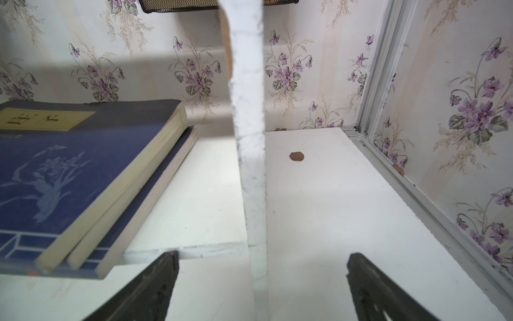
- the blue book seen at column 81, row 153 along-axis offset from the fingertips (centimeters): 4.3
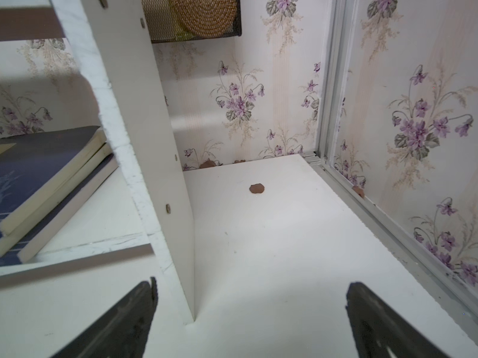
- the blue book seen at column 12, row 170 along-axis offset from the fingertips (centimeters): 8.1
